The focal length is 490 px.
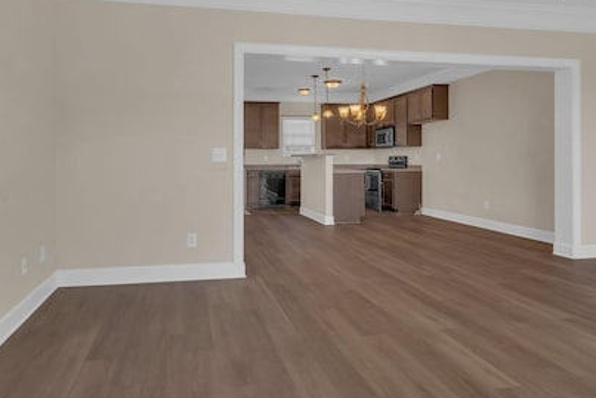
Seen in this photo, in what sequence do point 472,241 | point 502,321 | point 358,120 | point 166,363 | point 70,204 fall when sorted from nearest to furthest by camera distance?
point 166,363, point 502,321, point 70,204, point 472,241, point 358,120

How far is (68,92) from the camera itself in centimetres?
392

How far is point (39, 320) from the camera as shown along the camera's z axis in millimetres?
3222

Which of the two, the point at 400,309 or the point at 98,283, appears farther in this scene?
the point at 98,283

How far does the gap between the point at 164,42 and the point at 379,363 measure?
3.01 meters

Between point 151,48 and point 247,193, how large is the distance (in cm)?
581

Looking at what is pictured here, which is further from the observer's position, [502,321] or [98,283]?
[98,283]

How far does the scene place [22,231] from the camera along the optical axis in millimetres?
3171

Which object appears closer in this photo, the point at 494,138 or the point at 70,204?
the point at 70,204

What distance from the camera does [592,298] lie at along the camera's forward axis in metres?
3.56

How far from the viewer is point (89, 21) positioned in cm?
390

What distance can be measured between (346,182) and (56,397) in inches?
234

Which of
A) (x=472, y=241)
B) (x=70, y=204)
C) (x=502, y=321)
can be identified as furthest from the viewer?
(x=472, y=241)

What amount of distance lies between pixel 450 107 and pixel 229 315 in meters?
5.96

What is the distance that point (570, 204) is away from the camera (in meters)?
4.94

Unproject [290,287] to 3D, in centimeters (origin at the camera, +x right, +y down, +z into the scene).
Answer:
(-5, 68, 395)

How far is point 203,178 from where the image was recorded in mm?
4191

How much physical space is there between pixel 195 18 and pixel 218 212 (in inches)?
65.0

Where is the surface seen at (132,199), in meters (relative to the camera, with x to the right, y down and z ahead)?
(-1.35, -0.01, 4.08)

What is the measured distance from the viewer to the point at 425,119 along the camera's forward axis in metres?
8.15

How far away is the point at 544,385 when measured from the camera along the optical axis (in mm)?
2255

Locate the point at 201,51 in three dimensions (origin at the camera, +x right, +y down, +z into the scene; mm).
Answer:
(-812, -1258, 4097)

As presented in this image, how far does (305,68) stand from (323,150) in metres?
3.29
